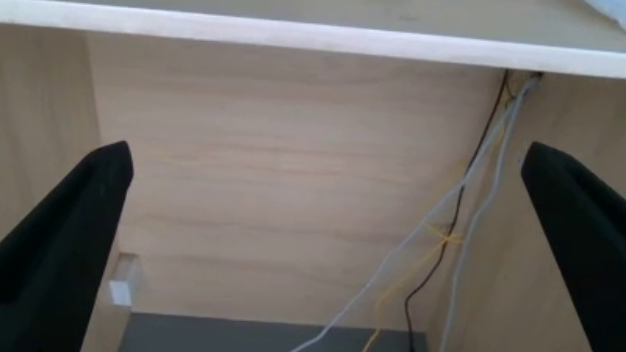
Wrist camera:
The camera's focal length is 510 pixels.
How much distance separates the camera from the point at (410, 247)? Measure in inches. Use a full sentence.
Relative to the camera, the point at (410, 247) sits at a depth of 40.6 inches.
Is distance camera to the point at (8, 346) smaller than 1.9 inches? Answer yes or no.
No
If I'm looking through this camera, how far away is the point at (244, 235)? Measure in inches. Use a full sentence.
From the look of it, the point at (244, 235) is 40.9 inches from the camera.
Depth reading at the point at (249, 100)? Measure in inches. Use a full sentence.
From the viewpoint of this photo, the point at (249, 100) is 33.1 inches away.
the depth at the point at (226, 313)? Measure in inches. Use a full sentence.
From the lens, the point at (226, 313) is about 47.4 inches away.
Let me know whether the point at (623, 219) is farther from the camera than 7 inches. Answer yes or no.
No
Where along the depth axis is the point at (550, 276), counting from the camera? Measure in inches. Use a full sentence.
From where the picture was taken, the point at (550, 276) is about 28.4 inches away.
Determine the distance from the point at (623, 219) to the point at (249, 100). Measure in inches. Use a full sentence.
The segment joining the point at (623, 219) and the point at (249, 100) has a length of 30.2 inches.
